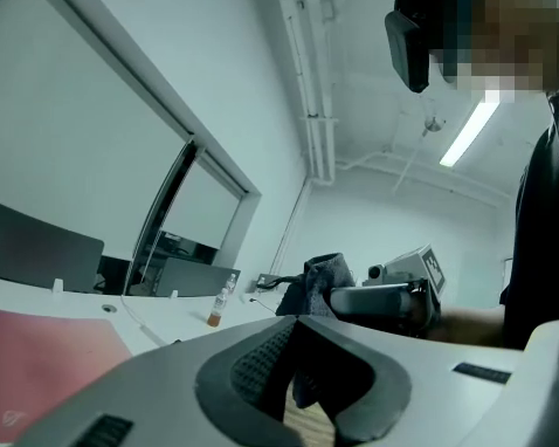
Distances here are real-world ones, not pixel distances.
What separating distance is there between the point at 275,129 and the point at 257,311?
1.65m

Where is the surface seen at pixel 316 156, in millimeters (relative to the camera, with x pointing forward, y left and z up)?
(2339, -500, 939)

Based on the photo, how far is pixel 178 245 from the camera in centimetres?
130.7

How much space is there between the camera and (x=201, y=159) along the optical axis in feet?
3.94

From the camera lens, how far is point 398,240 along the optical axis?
241.6 centimetres

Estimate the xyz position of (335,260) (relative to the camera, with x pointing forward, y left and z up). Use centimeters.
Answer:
(16.5, -5.4, -3.6)

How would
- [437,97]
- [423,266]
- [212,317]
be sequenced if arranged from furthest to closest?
[437,97] > [212,317] > [423,266]

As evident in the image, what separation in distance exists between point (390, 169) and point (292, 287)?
3181mm

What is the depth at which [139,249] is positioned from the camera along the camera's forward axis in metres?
0.91

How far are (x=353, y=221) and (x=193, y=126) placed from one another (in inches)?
97.79

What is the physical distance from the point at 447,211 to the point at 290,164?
2.80 meters

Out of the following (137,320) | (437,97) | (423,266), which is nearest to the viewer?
(423,266)

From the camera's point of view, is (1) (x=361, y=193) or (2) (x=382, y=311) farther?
(1) (x=361, y=193)

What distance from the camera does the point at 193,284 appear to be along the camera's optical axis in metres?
1.08

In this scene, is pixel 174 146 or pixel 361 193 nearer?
pixel 174 146

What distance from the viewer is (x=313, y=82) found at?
137.6 centimetres

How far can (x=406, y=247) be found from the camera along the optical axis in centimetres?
235.3

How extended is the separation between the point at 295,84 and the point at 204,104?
1.18 metres

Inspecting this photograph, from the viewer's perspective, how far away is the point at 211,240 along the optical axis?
1522mm

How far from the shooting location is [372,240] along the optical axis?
2520 mm

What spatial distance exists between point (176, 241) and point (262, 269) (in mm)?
1208

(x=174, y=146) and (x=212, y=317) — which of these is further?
(x=174, y=146)

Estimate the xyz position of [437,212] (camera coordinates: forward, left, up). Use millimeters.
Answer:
(2357, -2685, 219)
